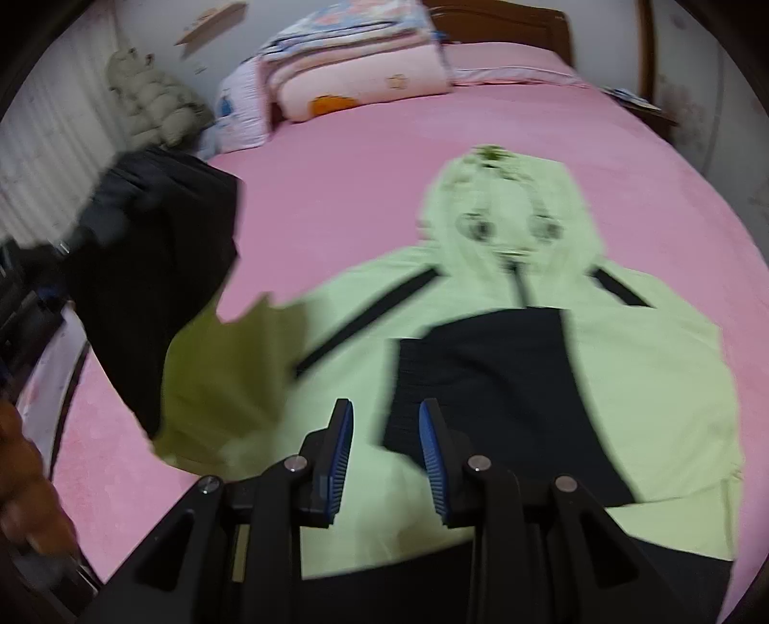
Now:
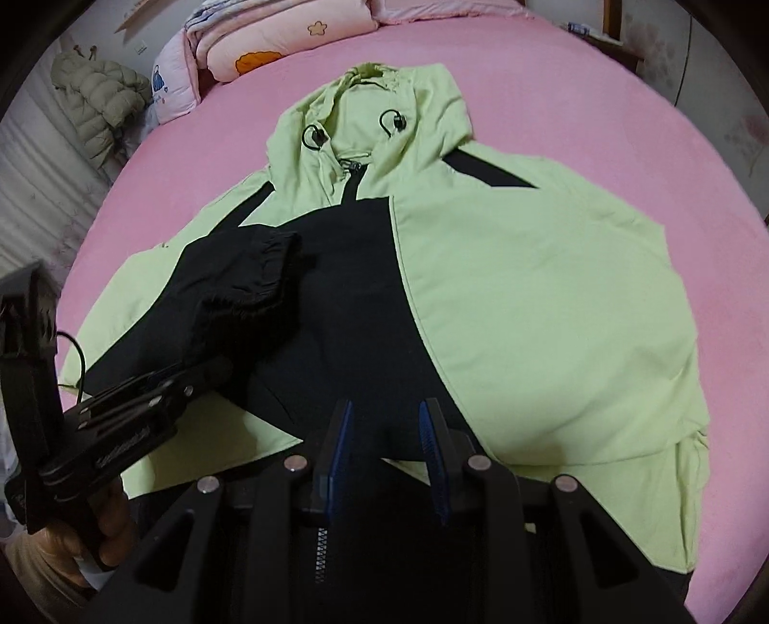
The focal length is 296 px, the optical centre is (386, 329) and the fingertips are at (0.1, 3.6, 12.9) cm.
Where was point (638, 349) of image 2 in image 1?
[710, 424]
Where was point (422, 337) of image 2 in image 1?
[594, 423]
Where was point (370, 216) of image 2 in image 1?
[552, 324]
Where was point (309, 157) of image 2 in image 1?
[473, 247]
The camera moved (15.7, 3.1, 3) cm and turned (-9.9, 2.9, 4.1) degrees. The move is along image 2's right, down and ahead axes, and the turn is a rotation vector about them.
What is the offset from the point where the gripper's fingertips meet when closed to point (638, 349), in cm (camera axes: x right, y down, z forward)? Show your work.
Match in image 1: (710, 424)
Lens distortion: too large to triangulate
Estimated depth ≈ 14.9 cm
Right of the camera ≈ 17.5 cm
Down from the camera ≈ 1.4 cm
From the fingertips = (right, down, depth) - fingertips = (17.5, 1.4, 14.9) - (0.1, 3.6, 12.9) = (17.4, -2.2, 2.0) cm
Between the fingers? no
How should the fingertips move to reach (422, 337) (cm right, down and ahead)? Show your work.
Match in image 1: (594, 423)
Lens distortion: too large to triangulate
Estimated depth ≈ 18.4 cm
Right of the camera = (x - centre x) · depth / focal length = (422 - 386) · 18.4 / 296 = 2.2 cm
Down from the camera = (y - centre y) · depth / focal length = (337 - 329) · 18.4 / 296 = 0.5 cm
From the fingertips = (right, down, depth) - fingertips = (2.2, 0.5, 18.4) - (0.1, 3.6, 12.9) = (2.1, -3.1, 5.5) cm
Between the fingers? no
